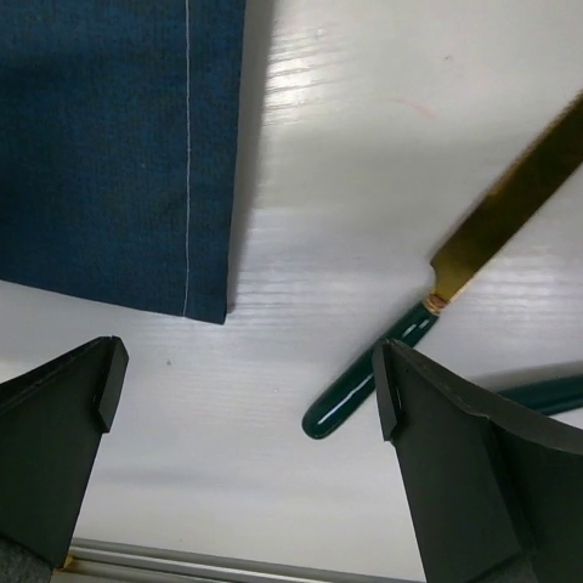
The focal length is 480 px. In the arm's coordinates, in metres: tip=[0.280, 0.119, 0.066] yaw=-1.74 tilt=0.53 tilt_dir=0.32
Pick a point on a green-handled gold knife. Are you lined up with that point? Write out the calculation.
Green-handled gold knife: at (462, 273)
Going straight down, the gripper lands at: (286, 286)
Error right in the image ≈ 0.065 m
Error up in the image ≈ 0.012 m
Image right, in the arm's axes = (cos(yaw), sin(yaw)) = (cos(-1.74), sin(-1.74)) = (-0.168, -0.986)
Image up, in the arm's axes = (-sin(yaw), cos(yaw)) = (0.986, -0.168)
Move = error right × image right + error up × image up = 0.065 × (-0.168, -0.986) + 0.012 × (0.986, -0.168) = (0.001, -0.066) m
New position = tip + move = (0.280, 0.119) + (0.001, -0.066) = (0.281, 0.053) m
Distance to move = √(0.001² + (-0.066)²) = 0.066 m
Lined up (within 0.02 m)? 0.066 ≥ 0.02, so no
